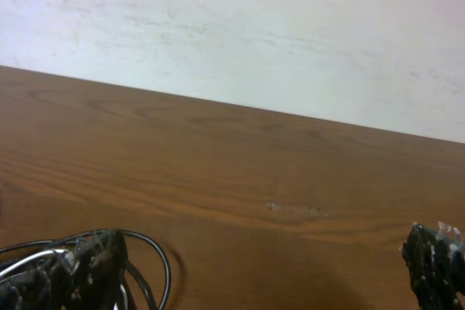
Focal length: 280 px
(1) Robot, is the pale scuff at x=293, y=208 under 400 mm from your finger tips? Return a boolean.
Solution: true
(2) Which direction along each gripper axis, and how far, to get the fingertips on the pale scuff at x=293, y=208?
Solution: right: 41 mm; down: 141 mm; forward: 224 mm
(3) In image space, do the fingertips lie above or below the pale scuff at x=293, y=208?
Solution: below
